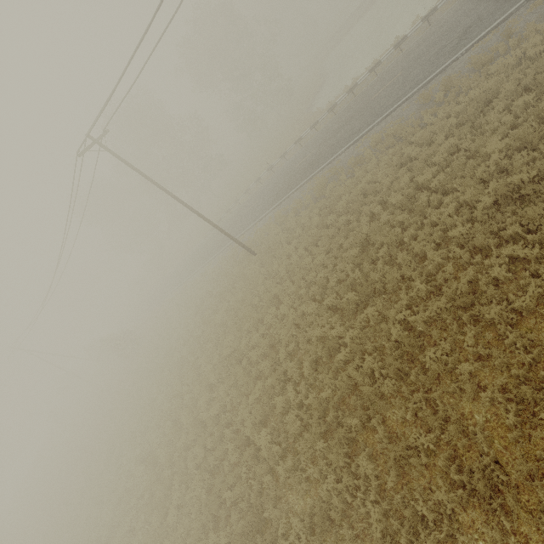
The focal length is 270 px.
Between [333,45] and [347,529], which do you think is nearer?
[347,529]

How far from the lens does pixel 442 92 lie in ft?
41.9

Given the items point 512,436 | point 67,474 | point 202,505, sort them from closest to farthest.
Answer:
point 512,436 < point 202,505 < point 67,474

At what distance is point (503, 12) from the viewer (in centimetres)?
1298

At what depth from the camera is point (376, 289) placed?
9.52 metres

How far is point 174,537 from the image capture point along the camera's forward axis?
10.8 m

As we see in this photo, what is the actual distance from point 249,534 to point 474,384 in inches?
303

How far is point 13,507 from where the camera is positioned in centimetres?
3466

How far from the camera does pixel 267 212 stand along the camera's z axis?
23.4 meters

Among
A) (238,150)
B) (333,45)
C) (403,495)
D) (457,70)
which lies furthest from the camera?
(238,150)

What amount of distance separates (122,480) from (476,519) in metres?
18.8

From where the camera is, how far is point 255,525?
827 cm

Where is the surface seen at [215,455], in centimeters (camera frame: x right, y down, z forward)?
(-228, 740, 1099)

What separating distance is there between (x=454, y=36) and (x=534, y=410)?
63.0 ft

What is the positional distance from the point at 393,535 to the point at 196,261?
3039 cm

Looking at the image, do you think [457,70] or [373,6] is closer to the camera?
[457,70]

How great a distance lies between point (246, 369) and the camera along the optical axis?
1374 centimetres

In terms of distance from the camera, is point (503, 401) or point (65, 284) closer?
point (503, 401)

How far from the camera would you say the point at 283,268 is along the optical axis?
1570 centimetres
